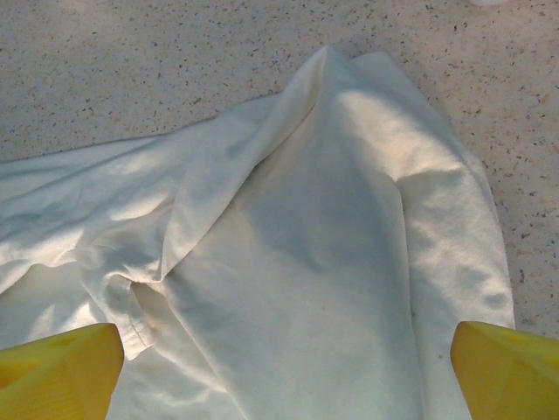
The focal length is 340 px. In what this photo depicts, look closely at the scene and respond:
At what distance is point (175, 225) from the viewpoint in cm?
25.5

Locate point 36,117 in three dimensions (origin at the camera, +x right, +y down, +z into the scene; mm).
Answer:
(-226, -88, 312)

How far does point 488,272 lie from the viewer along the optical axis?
7.78 inches

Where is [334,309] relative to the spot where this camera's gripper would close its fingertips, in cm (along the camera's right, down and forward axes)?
(3.3, 2.5, 12.2)

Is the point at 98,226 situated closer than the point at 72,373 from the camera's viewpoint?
No

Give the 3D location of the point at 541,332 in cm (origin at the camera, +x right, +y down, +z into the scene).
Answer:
(14.5, 6.6, 18.9)

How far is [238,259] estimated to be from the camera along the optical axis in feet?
0.782

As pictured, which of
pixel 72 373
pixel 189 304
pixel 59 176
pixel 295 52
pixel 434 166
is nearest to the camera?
pixel 72 373

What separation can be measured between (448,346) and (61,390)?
7.66 inches

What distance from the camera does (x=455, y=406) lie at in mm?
190

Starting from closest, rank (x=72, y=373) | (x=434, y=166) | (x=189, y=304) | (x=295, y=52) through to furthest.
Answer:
(x=72, y=373) → (x=434, y=166) → (x=189, y=304) → (x=295, y=52)

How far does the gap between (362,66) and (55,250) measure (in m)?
0.268

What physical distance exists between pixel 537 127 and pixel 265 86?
0.604 feet

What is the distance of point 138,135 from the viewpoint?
28.1 cm

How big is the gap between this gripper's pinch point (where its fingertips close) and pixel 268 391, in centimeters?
14.6

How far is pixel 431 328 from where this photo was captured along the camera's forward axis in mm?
201

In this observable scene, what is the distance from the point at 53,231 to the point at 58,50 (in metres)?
0.182

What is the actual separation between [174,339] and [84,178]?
155 mm

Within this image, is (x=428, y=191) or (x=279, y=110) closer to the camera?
(x=428, y=191)

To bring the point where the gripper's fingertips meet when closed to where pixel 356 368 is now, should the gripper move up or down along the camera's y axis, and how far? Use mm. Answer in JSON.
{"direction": "down", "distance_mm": 58}

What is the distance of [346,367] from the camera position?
0.674 feet

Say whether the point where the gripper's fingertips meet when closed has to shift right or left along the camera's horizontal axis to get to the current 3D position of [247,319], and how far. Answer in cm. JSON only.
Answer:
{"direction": "left", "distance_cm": 2.4}

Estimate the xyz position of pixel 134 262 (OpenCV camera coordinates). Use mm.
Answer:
(-110, 37, 257)

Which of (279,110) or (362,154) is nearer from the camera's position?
(362,154)

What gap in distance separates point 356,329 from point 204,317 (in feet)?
0.337

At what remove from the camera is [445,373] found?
0.638ft

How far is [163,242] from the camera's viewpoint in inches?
10.02
